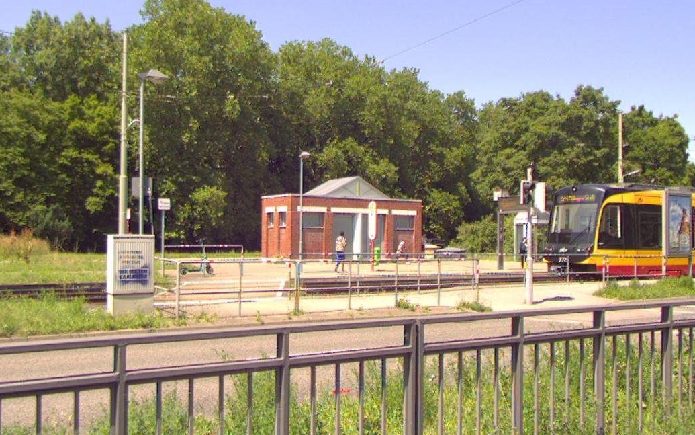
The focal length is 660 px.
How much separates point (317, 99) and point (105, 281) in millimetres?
61114

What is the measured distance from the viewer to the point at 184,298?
14.1 m

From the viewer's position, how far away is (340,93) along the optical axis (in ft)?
232

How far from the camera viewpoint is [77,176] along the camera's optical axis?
50250 mm

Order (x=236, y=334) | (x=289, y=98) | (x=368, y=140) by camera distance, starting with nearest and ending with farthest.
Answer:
(x=236, y=334) < (x=289, y=98) < (x=368, y=140)

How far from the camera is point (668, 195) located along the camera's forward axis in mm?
21414

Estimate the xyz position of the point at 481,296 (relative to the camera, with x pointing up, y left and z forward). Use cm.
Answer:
(-189, -326, 1678)

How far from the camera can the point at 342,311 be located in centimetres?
1291

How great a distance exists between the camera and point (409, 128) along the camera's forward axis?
73366 mm

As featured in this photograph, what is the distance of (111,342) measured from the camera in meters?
9.79

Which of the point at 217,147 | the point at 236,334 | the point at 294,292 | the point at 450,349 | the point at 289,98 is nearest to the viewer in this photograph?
the point at 450,349

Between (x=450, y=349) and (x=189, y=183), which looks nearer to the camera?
(x=450, y=349)

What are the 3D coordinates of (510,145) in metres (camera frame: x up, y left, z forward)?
(6.65, -15.49, 65.93)

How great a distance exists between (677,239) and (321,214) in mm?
16627

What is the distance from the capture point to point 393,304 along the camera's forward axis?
14156 mm

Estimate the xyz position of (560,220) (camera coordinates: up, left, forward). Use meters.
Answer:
(-0.12, -8.10, 26.38)

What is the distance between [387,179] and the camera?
7274 cm

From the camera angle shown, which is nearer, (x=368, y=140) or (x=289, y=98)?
(x=289, y=98)

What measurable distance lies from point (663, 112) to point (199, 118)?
52.8 metres

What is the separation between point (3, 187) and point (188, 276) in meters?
30.4

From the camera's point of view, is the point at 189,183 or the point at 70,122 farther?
the point at 189,183

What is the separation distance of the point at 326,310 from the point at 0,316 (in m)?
5.92

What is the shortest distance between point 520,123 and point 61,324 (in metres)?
60.7
